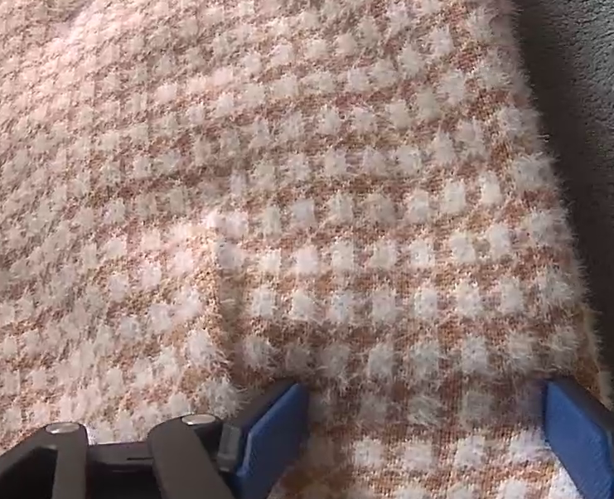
Q: Guess how far the spot at pixel (30, 119) is from the lens. I need it in cm. Roughly is fine. Digits only.
A: 21
Q: Guess how far the spot at pixel (431, 90) is from the lens. I need it in cm. Roughly is fine. Digits only.
A: 17
Q: Guess how far the spot at pixel (504, 135) is from the lens. I need it in cm. Roughly is fine. Digits only.
A: 16
Q: Guess how far the spot at pixel (234, 38) is from the lens. I need it in cm. Roughly is fine. Digits only.
A: 20
Q: Guess how far the spot at pixel (503, 246) is from the lens. I need it in cm. Roughly is fine. Digits only.
A: 15
Q: Guess how far the spot at pixel (149, 12) is from the lens. I need it in cm. Roughly is fine. Digits only.
A: 22
Q: How far back from the lens is the spot at pixel (318, 241)? I need it in cm. Roughly is fine. Digits only.
A: 17
